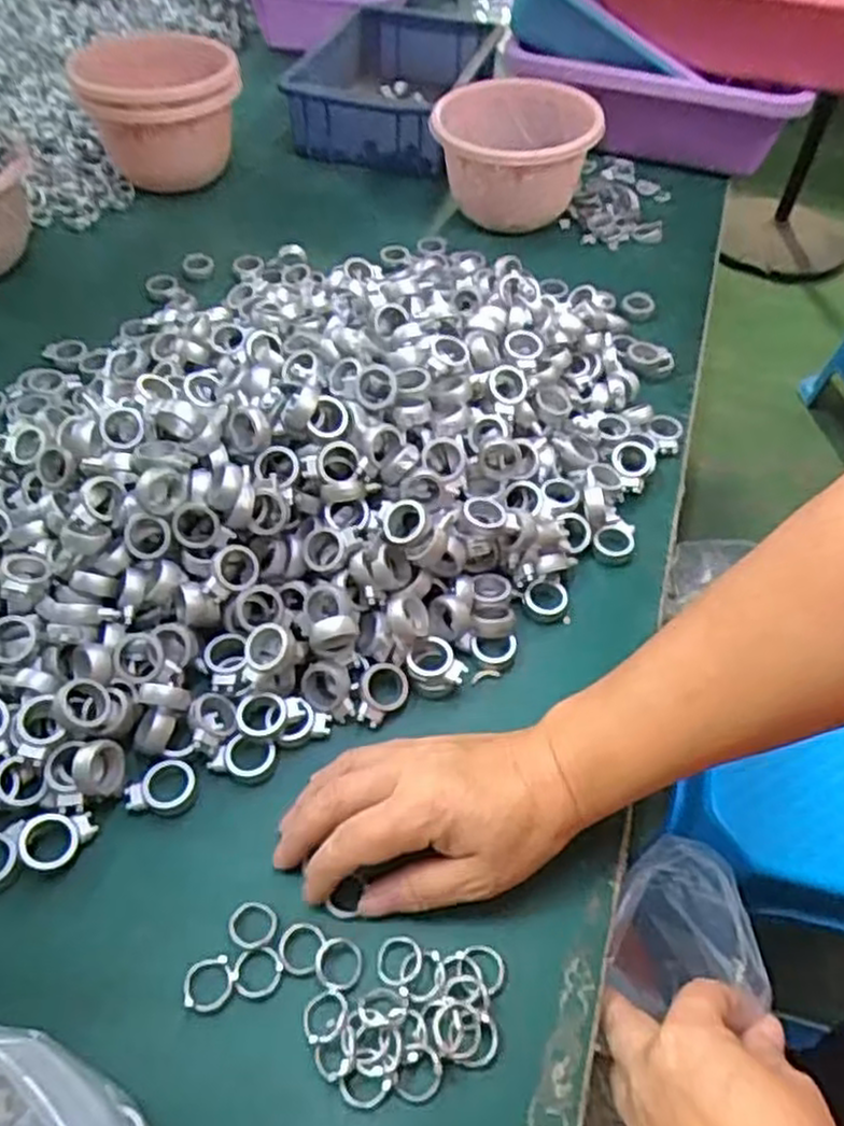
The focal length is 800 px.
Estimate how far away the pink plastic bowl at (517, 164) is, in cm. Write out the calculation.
Edges: (429, 127), (604, 127)
Actual span ≈ 15.9 cm
Span in the image = 604 - 429 = 175 px
Depth = focal length * actual span / span in the image = 800 * 15.9 / 175 = 72.7 cm
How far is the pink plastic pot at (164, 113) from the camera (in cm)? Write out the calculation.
Edges: (69, 83), (242, 83)
Actual span ≈ 17.1 cm
Span in the image = 242 - 69 = 173 px
Depth = focal length * actual span / span in the image = 800 * 17.1 / 173 = 79.1 cm
